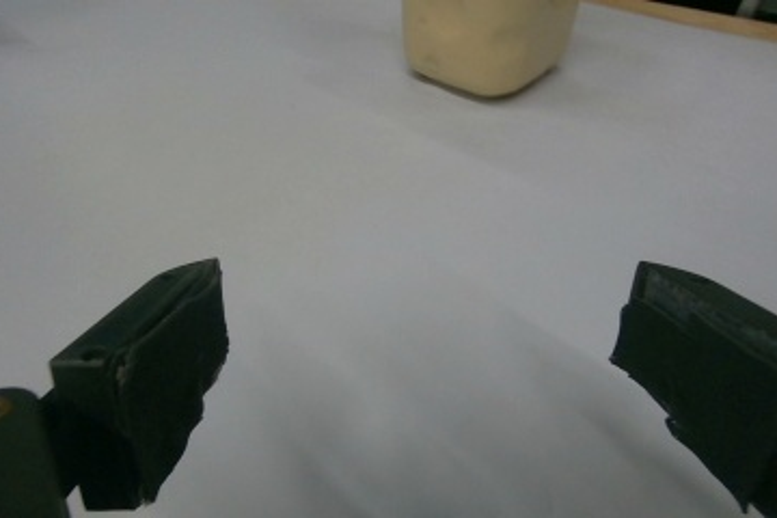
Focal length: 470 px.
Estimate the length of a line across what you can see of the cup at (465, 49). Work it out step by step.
True span ≈ 9.5 cm
Endpoints: (404, 49), (564, 49)
Span in pixels = 564 - 404 = 160 px
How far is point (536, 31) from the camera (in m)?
0.247
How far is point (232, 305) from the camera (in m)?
0.178
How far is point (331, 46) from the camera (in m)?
0.342
